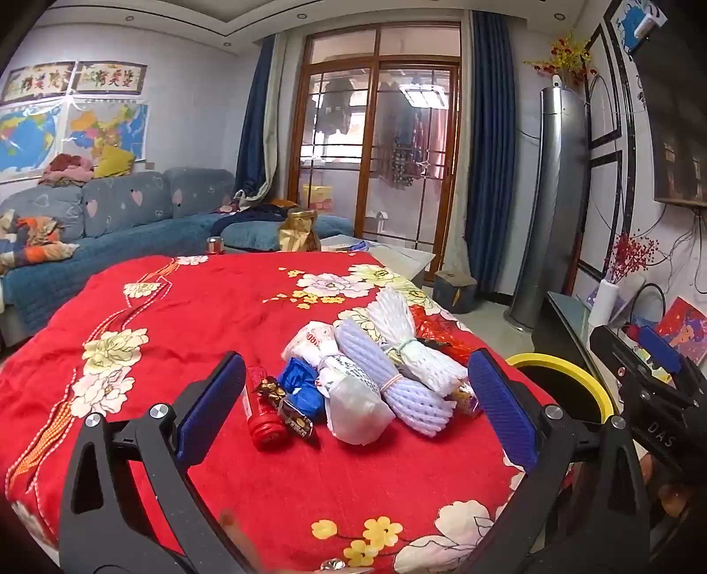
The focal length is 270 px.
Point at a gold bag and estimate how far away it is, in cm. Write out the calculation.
Pixel: (298, 232)
Edge pixels: (278, 231), (314, 230)
Size in pixels = √((314 - 278)² + (231 - 230)²) = 36 px
Real size ≈ 15.7 cm
Depth = focal length × real size / size in pixels = 270 × 15.7 / 36 = 117.8 cm
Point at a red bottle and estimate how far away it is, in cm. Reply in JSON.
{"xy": [261, 410], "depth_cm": 21.6}
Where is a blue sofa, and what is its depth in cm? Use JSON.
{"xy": [132, 220], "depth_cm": 177.6}
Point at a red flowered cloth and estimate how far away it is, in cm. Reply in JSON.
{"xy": [185, 309], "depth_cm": 41.4}
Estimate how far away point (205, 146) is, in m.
2.68
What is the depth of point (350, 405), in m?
0.20
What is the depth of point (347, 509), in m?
0.15
